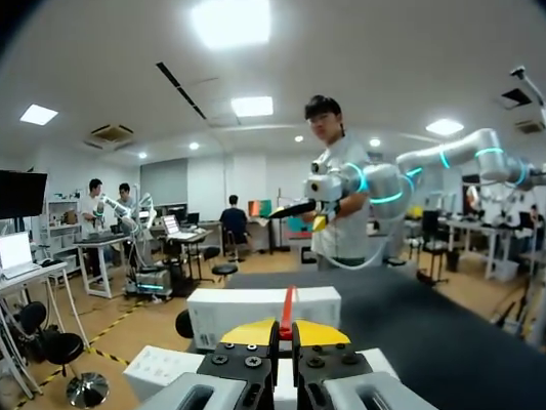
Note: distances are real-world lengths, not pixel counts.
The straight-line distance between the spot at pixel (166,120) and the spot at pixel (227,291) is 12.2 feet.
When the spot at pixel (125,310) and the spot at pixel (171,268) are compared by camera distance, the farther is the spot at pixel (171,268).
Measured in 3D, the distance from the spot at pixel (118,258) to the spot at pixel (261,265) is 11.1 feet.
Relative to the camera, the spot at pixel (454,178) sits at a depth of 15.3 feet.
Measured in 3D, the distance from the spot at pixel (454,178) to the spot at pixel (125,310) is 25.4 feet.
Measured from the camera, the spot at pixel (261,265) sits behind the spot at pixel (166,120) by 2.1 feet.
